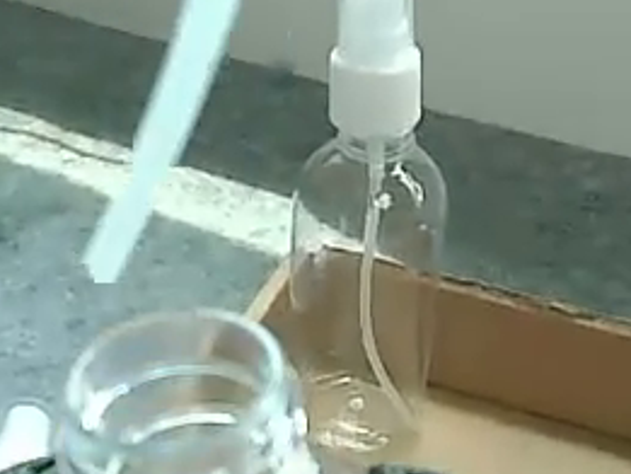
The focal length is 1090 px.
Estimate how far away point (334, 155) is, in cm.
27.7
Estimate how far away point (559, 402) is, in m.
0.331
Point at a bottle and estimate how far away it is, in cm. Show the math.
Pixel: (371, 204)
Opposite edges: (297, 192), (446, 209)
Size in the image = sqrt((446 - 297)^2 + (209 - 192)^2) = 150 px
Real size ≈ 3.9 cm
Distance = focal length * real size / size in the image = 1090 * 3.9 / 150 = 28.3 cm
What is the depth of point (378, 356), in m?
0.299
